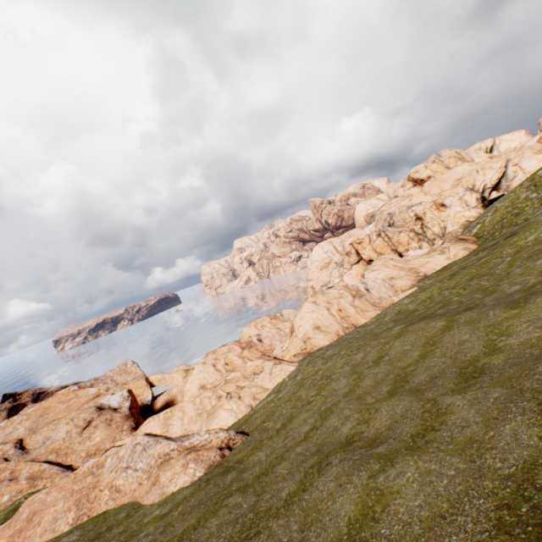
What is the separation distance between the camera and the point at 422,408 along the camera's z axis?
29.8 ft

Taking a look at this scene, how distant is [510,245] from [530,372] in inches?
916

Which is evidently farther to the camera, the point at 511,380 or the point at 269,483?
the point at 269,483

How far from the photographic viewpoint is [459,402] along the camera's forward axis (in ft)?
26.7

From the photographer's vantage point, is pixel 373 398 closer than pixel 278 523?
No

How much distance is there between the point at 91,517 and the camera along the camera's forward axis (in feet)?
50.6

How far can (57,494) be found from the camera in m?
18.6

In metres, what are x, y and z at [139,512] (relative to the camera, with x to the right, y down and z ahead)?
(-6.56, 12.04, 13.49)

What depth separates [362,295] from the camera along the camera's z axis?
36688 mm

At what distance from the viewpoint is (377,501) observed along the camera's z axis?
6340 millimetres

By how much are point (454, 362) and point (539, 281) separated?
9.70m

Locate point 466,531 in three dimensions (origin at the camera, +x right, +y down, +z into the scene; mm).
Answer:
(3270, 4362, 4539)

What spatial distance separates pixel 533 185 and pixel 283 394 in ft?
179

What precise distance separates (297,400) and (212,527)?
391 inches

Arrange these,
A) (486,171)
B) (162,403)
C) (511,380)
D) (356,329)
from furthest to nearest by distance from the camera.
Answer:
(486,171) > (162,403) > (356,329) > (511,380)

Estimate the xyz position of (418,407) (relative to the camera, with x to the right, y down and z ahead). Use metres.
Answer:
(5.05, 4.67, 9.26)

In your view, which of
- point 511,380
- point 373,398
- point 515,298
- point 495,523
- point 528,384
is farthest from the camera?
point 515,298

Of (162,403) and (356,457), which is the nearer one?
(356,457)

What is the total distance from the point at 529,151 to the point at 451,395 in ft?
236

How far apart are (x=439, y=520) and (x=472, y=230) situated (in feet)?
188

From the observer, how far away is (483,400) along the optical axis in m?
7.59

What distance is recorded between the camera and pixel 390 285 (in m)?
42.0

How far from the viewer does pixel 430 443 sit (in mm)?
7141
